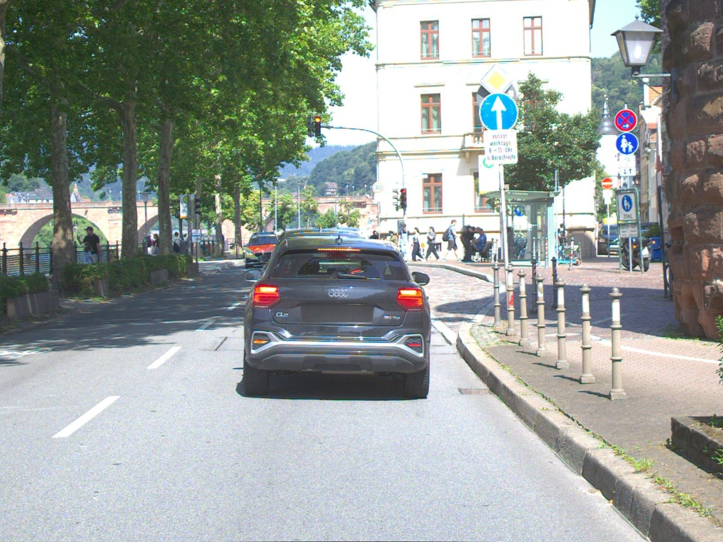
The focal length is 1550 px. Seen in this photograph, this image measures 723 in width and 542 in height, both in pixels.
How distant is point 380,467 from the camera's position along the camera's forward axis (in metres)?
10.4

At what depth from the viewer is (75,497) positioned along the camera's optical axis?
9.14 m

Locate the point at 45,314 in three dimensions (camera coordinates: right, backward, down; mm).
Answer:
(-6118, -29918, 832)

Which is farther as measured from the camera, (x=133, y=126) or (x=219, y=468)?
(x=133, y=126)

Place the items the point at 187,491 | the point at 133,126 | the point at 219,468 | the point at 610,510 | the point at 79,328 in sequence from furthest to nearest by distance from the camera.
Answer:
the point at 133,126
the point at 79,328
the point at 219,468
the point at 187,491
the point at 610,510

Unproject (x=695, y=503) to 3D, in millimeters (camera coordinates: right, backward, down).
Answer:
(1692, -7865, 1170)

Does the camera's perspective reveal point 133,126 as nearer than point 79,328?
No

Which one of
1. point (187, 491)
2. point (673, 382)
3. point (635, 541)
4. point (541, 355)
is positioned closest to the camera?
point (635, 541)

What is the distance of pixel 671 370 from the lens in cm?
1483

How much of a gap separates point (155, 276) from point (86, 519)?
38.9 meters

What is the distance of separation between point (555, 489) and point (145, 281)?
35.5 m

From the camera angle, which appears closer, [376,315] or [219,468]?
[219,468]

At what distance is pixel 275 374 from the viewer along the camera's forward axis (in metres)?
14.3

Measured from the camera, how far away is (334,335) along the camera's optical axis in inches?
546

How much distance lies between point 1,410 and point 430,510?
640 cm

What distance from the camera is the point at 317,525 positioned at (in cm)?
828

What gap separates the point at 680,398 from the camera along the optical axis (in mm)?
12697

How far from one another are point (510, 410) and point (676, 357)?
2.98 meters

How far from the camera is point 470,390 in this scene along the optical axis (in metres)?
15.8

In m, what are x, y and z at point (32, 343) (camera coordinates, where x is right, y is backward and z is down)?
(-4.94, -23.19, 1.07)

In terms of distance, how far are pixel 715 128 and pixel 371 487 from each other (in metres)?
9.51

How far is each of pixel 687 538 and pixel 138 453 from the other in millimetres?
4919

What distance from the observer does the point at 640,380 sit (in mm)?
14219
